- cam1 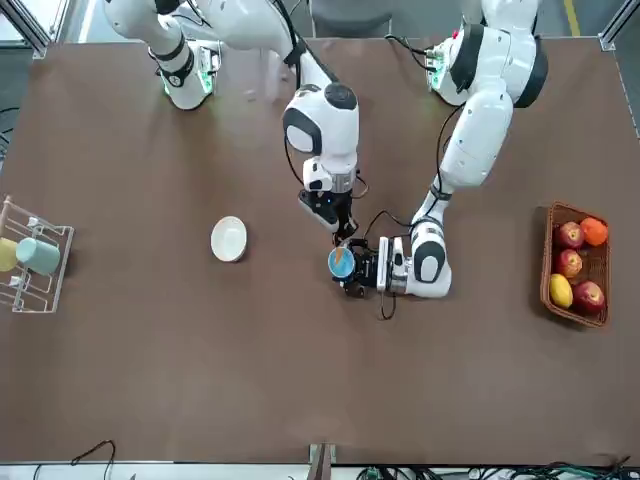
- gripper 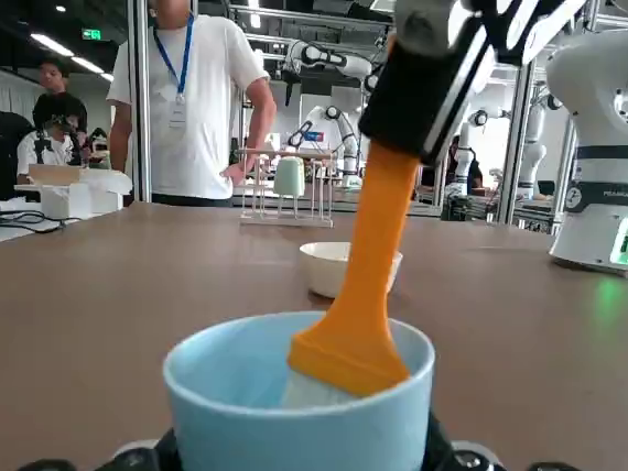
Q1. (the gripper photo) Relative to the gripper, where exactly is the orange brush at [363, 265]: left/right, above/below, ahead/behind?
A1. The end effector reaches the orange brush at [363, 265] with its fingertips after moving 2cm right, 6cm up and 3cm back.

